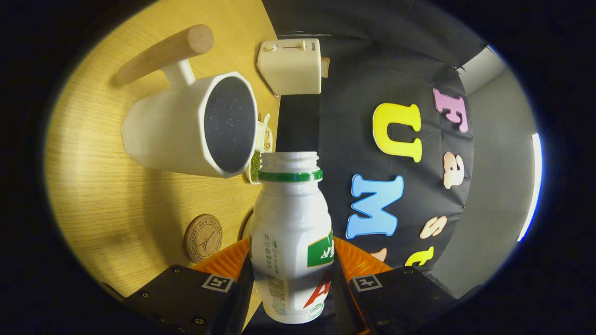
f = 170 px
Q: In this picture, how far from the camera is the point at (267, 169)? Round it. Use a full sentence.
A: Judging by eye, the point at (267, 169) is 10cm from the camera.
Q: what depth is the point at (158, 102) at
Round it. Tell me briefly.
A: The camera is separated from the point at (158, 102) by 7cm.
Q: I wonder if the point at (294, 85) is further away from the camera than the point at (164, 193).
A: Yes.
